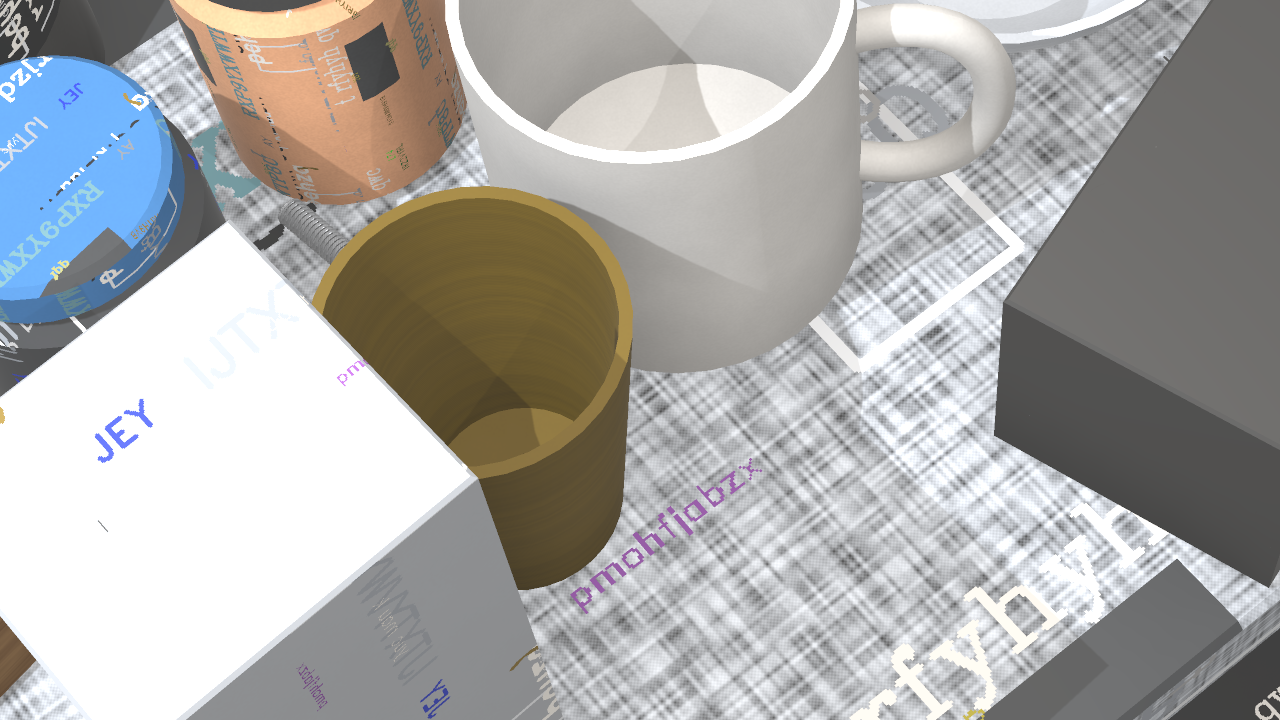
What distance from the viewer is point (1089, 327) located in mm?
570

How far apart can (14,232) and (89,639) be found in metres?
0.17

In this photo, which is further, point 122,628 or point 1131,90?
point 1131,90

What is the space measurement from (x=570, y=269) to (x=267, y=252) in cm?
12.3

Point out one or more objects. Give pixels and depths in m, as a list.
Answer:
- cup (502, 357): 0.630 m

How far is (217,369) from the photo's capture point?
452mm

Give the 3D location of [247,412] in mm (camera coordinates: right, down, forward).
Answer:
(-67, 9, 447)

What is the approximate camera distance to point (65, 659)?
430 mm

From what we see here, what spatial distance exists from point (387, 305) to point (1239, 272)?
0.19 m

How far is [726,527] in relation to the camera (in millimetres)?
633

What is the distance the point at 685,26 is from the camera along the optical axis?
2.211 feet

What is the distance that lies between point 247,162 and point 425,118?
51 millimetres

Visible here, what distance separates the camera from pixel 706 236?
1.949 ft

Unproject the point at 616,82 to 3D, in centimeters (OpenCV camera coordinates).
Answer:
(-0.6, -7.3, 68.9)

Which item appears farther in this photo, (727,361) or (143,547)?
(727,361)

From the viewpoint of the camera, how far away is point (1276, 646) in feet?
5.10

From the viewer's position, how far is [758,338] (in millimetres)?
646

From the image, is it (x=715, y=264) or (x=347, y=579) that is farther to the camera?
(x=715, y=264)
